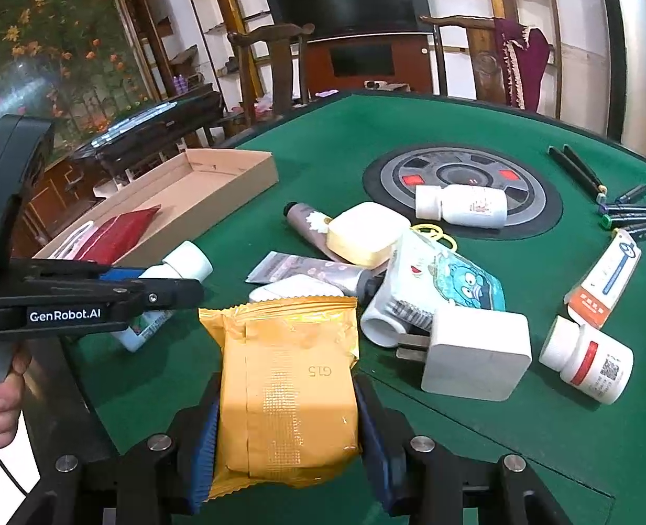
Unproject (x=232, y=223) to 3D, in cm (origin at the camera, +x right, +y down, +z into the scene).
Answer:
(-9.4, -4.2, 32.6)

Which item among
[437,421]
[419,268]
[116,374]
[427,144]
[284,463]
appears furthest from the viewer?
[427,144]

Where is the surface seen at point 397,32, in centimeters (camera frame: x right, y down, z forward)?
(56.3, -162.0, 179.0)

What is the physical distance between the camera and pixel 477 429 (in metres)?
0.134

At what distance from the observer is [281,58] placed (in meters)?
0.867

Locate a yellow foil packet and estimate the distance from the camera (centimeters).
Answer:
[287,386], 9.7 centimeters

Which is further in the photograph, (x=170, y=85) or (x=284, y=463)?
(x=170, y=85)

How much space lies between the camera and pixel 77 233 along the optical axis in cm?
34.4

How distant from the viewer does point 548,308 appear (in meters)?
0.184

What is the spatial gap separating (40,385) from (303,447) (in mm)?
257

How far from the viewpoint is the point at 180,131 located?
1.647 meters

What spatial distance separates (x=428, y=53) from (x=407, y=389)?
2.420 metres

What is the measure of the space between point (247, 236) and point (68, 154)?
304.7 centimetres

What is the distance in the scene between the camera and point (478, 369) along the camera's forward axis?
0.131 metres

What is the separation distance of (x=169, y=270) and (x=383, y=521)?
0.187 metres

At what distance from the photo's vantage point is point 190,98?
5.655 ft

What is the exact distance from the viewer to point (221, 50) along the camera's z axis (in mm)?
2589
